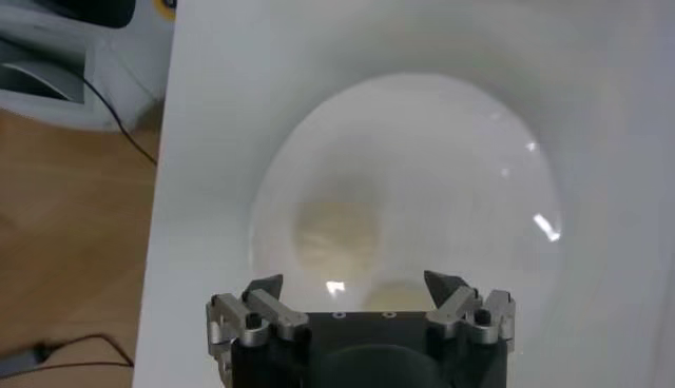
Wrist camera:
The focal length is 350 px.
Please report the distance between the lens and point (x=196, y=112). In inches, please.
Answer:
Looks like 12.2 inches.
I'd like to know which is nearer the camera: point (x=83, y=365) or point (x=99, y=27).
Answer:
Going with point (x=99, y=27).
Report the point-to-point distance between point (x=196, y=112) and point (x=103, y=321). In inches, please.
Answer:
approx 40.9 inches
Can you estimate how far point (x=578, y=194) is from point (x=421, y=204) (inches)?
Answer:
Best guess: 7.6 inches.
i need the depth for point (x=578, y=194)
In inches, please.
Answer:
Estimated at 15.3 inches.
From this vantage point, how far off is point (x=351, y=302) (inches)?
Answer:
The camera is 13.5 inches from point (x=351, y=302).
Length of the straight line joining point (x=83, y=365) and point (x=351, y=302) (inches)?
Answer:
Approximately 44.3 inches.
